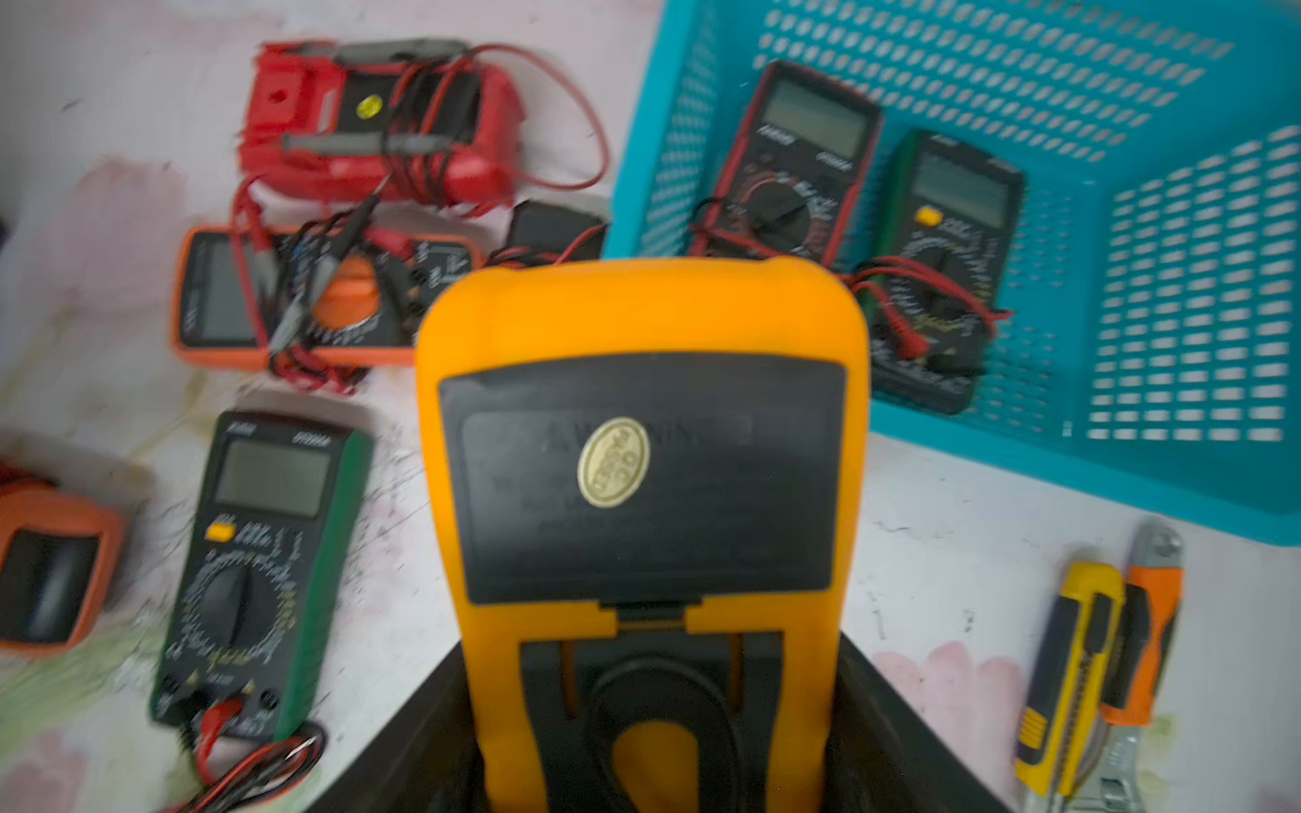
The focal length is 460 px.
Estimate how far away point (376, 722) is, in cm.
27.5
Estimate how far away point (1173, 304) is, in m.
0.276
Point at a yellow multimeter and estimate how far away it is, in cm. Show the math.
Position in the image: (641, 451)
Endpoints: (438, 535), (853, 535)
Size in the image = 853 - 438 = 415 px
Physical size: about 6.2 cm
Distance from the camera = focal length * physical size / size in the image = 460 * 6.2 / 415 = 6.9 cm
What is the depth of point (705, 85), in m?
0.287
